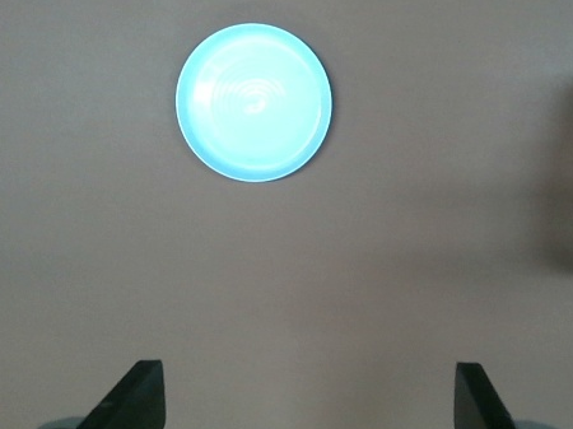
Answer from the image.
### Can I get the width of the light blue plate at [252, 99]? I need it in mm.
186 millimetres

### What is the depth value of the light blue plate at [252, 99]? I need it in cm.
59.9 centimetres

